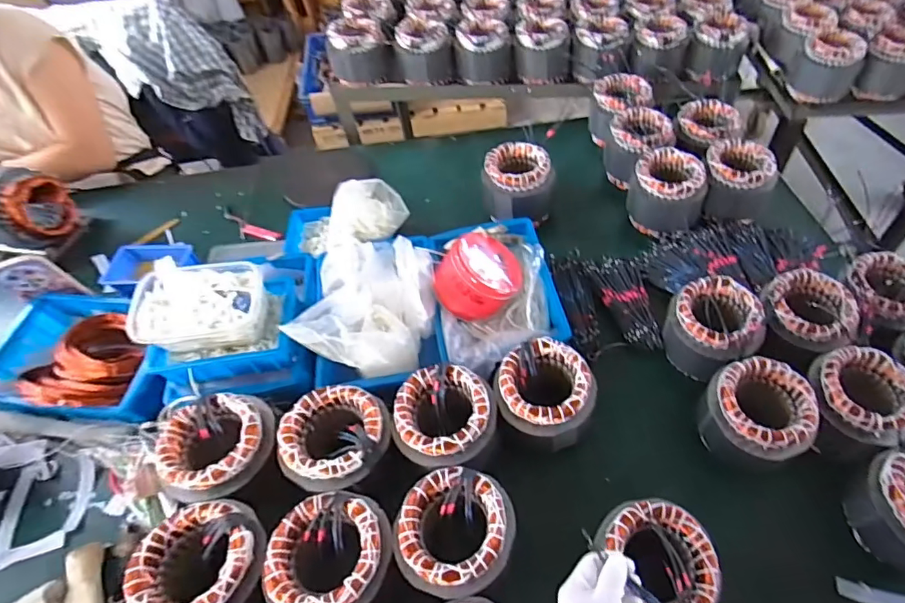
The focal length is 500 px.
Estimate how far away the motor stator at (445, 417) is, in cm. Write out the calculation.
Opposite edges: (391, 415), (497, 415)
True size ≈ 15.3 cm
Size in the image = 497 - 391 = 106 px
Distance from the camera = focal length * true size / size in the image = 500 * 15.3 / 106 = 72.2 cm
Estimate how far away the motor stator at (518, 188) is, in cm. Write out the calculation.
Opposite edges: (518, 141), (518, 218)
True size ≈ 16.1 cm
Size in the image = 218 - 141 = 77 px
Distance from the camera = focal length * true size / size in the image = 500 * 16.1 / 77 = 104.5 cm
